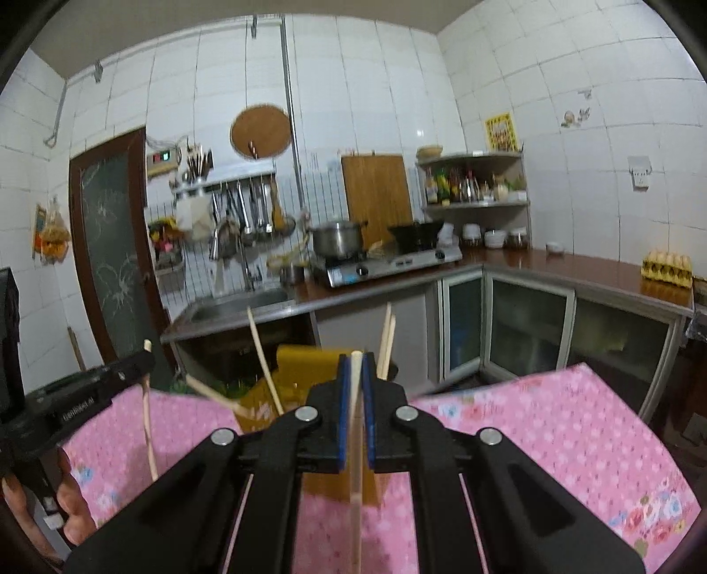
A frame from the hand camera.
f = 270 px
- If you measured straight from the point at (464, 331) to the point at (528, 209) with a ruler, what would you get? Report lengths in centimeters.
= 93.5
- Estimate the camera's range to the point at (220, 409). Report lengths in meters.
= 0.436
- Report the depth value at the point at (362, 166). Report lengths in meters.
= 1.551
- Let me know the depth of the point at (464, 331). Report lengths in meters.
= 1.355
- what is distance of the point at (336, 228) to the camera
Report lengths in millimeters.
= 1214
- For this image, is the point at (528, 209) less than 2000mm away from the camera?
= yes
